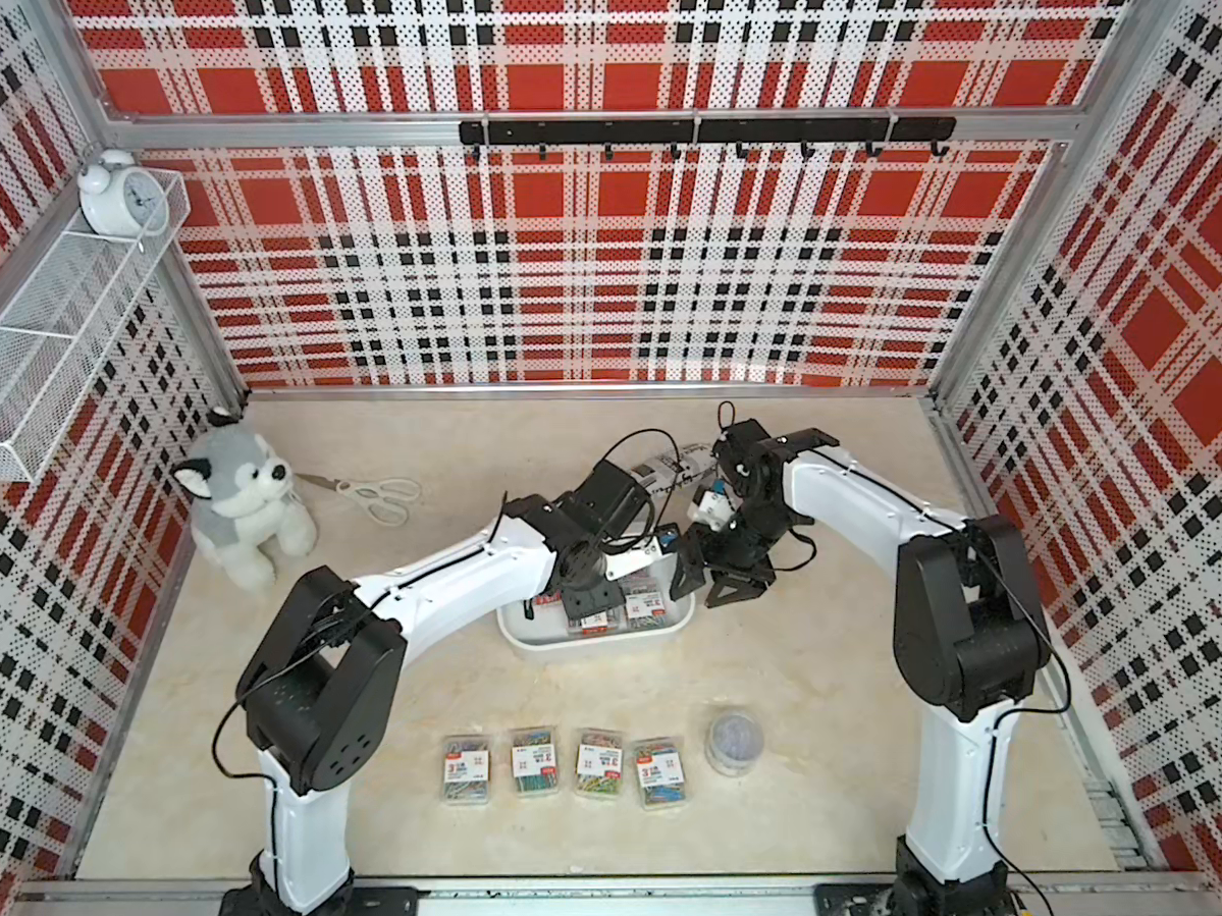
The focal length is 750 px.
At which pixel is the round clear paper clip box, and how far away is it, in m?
(735, 737), 0.846 m
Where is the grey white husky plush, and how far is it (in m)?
(250, 517), 0.936 m
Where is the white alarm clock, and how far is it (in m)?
(117, 197), 0.810 m
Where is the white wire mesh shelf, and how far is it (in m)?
(3, 412), 0.698 m
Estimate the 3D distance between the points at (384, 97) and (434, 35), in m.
0.099
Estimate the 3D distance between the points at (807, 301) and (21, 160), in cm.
103.2
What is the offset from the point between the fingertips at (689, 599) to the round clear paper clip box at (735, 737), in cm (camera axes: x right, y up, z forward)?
3.7, -14.0, -8.6
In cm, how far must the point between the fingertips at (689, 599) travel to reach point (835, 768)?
25.0
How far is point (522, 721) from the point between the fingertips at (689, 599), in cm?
25.2
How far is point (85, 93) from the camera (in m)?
0.863
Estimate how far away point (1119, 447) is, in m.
0.894
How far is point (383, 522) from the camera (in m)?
1.070
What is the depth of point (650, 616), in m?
0.946
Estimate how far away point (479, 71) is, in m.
0.879
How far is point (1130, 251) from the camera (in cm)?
87.6
